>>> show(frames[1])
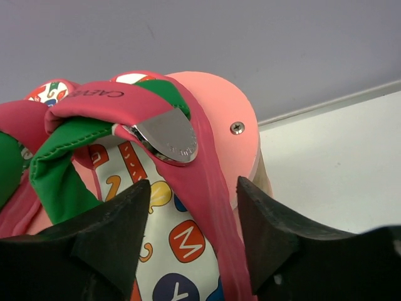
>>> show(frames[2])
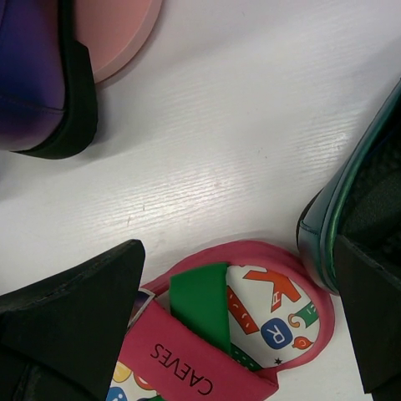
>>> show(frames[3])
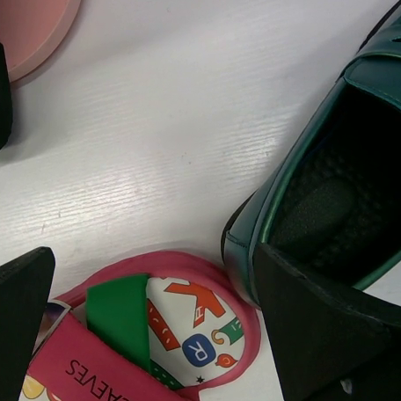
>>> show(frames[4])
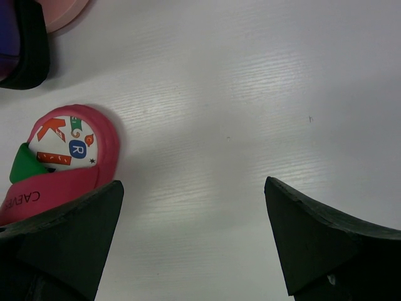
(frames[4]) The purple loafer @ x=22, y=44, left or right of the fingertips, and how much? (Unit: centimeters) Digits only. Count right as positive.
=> -16.5
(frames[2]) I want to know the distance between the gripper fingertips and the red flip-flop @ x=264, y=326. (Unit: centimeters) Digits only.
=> 11.9
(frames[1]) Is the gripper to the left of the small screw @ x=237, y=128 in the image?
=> Yes.
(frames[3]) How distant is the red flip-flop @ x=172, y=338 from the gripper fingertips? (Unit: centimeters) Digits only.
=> 11.8
